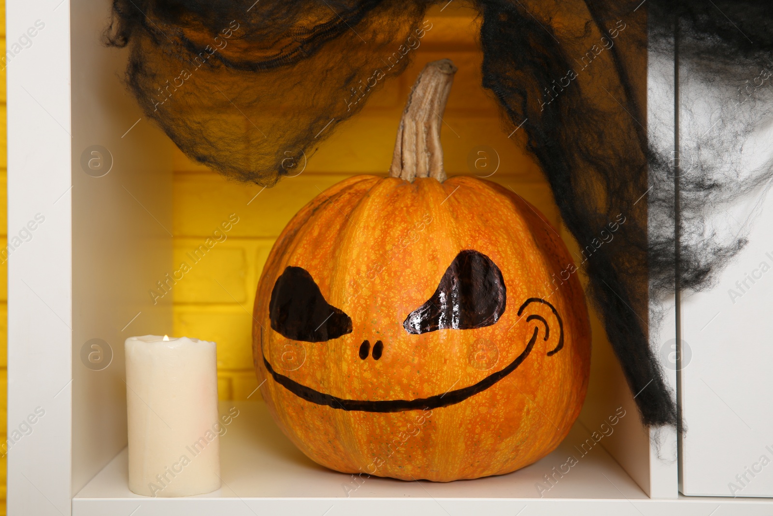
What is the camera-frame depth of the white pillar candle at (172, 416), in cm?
60.4
